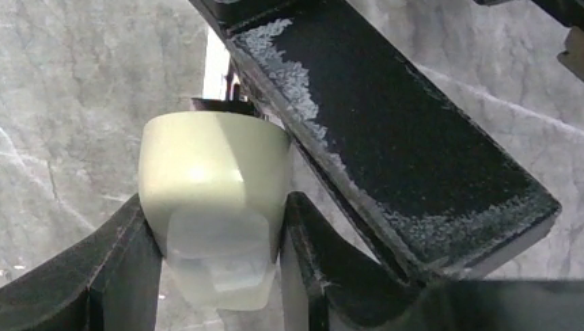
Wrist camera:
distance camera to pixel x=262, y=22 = 0.095 m.
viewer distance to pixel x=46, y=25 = 0.193 m.
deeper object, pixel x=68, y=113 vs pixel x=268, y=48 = Pixel x=68, y=113.
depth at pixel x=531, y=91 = 0.226 m.
